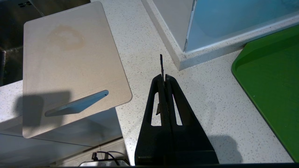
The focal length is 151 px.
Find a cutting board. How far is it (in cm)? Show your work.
Pixel: (70, 65)
Endpoints: (23, 81), (117, 50)
Apparent size = √((117 − 23)² + (81 − 50)²) = 99 px
Actual size ≈ 24.7 cm
Distance from the camera = focal length × actual size / apparent size = 151 × 24.7 / 99 = 37.7 cm
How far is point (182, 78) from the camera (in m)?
0.370
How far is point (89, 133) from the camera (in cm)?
65.5
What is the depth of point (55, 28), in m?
0.457
